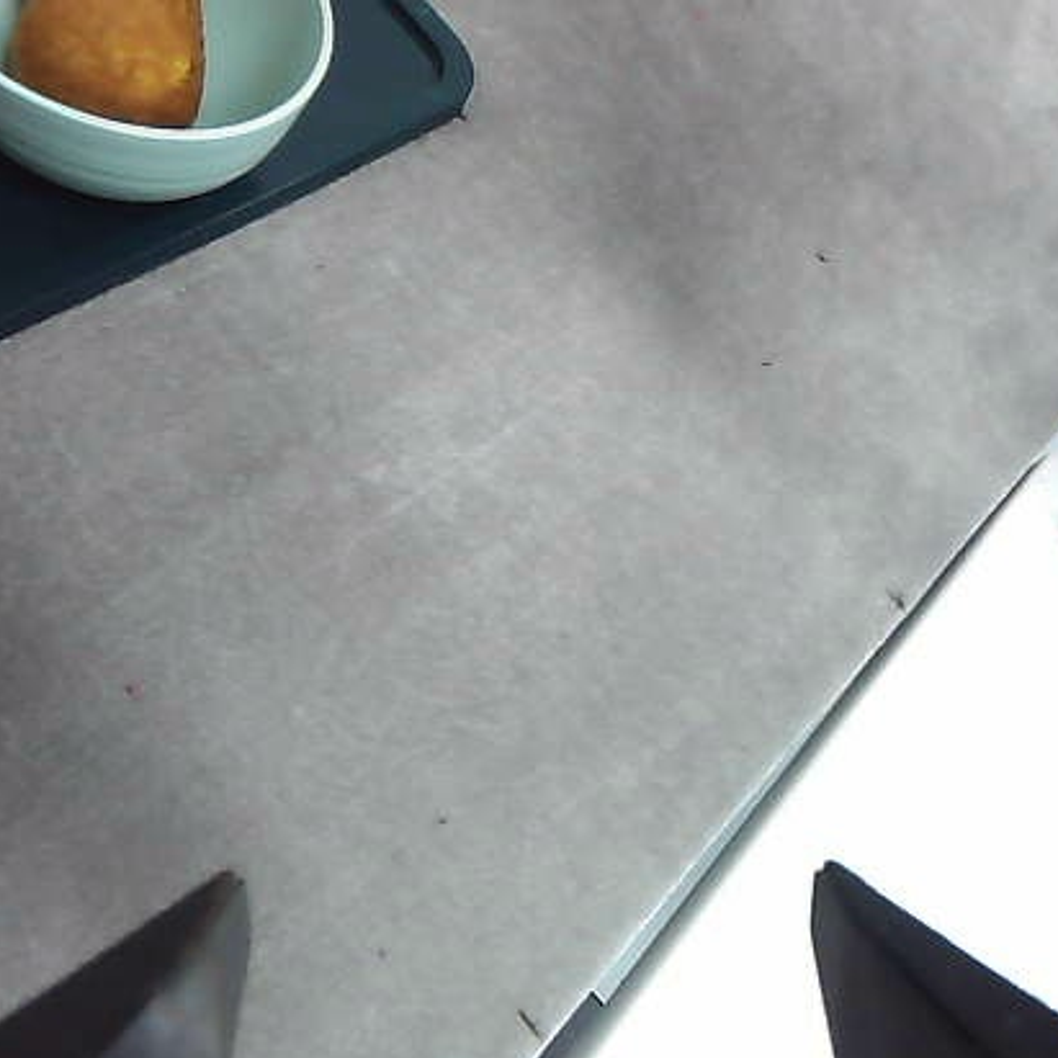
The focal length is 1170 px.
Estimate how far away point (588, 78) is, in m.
0.49
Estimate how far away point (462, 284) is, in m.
0.41
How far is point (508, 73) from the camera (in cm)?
46.7
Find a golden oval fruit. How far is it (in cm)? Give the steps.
Position in the image: (109, 52)
Edge pixels: (9, 64), (202, 64)
Size in pixels = 202 − 9 = 193 px
True size ≈ 5.4 cm
Distance from the camera = focal length × true size / size in pixels = 1170 × 5.4 / 193 = 32.7 cm
